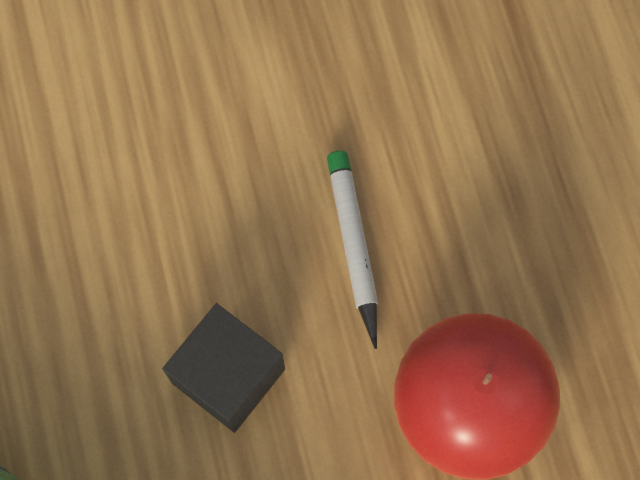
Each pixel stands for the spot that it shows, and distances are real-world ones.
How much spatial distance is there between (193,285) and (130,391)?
5.6cm

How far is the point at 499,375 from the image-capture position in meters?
0.485

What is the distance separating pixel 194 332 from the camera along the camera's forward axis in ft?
1.702

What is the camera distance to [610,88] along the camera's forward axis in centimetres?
59.1

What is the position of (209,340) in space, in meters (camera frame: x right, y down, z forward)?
(-0.047, 0.043, 0.518)

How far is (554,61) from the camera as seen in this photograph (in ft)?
1.952

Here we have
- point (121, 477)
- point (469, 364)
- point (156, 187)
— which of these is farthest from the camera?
point (156, 187)

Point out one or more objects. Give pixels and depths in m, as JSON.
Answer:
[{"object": "pen", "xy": [354, 240], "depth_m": 0.558}]

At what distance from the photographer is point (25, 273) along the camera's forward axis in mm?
564

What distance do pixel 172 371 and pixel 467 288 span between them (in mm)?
142

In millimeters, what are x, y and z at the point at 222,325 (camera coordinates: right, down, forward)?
(-41, 36, 520)

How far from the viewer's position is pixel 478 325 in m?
0.500

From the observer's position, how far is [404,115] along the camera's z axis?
1.925 feet

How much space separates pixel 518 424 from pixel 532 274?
99 mm

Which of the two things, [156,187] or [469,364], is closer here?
[469,364]

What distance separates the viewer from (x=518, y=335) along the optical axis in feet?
1.638

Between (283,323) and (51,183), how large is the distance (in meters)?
0.129

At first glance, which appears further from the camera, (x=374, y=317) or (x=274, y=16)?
(x=274, y=16)
